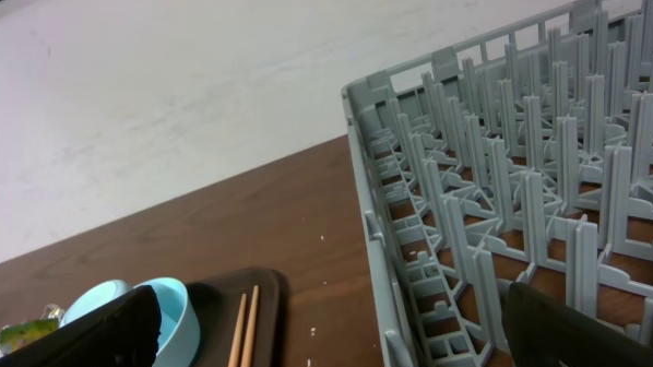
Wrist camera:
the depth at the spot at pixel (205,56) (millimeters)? Estimated at 536 millimeters.
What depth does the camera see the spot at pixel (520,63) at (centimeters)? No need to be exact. Its depth is about 45 centimeters.
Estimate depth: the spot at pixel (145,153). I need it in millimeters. Estimated at 603 millimeters.
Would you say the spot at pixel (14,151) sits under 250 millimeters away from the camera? No.
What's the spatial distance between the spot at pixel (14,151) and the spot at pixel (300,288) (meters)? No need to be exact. Around 0.58 meters.
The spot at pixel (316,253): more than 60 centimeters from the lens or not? No.
